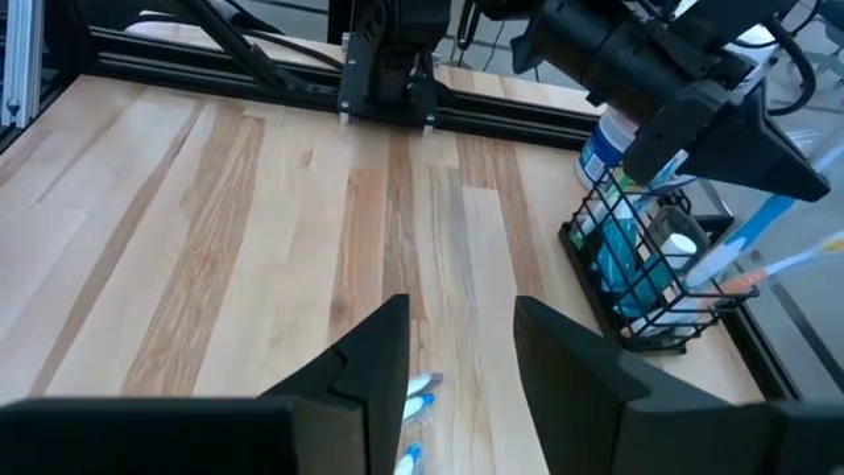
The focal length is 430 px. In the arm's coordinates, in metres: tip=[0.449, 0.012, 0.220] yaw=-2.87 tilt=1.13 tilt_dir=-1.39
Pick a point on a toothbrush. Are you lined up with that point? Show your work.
Toothbrush: at (795, 259)
Spot straight below the gripper: below the image
Error right in the image ≈ 0.294 m
Error up in the image ≈ 0.147 m
Image right, in the arm's axes = (cos(yaw), sin(yaw)) = (cos(-2.87), sin(-2.87)) = (-0.963, -0.268)
Image up, in the arm's axes = (-sin(yaw), cos(yaw)) = (0.268, -0.963)
Move = error right × image right + error up × image up = 0.294 × (-0.963, -0.268) + 0.147 × (0.268, -0.963) = (-0.244, -0.220) m
Target = tip + move = (0.449, 0.012) + (-0.244, -0.220) = (0.205, -0.208) m
Distance to move = √((-0.244)² + (-0.220)²) = 0.329 m
Lined up (within 0.02 m)? 0.329 ≥ 0.02, so no
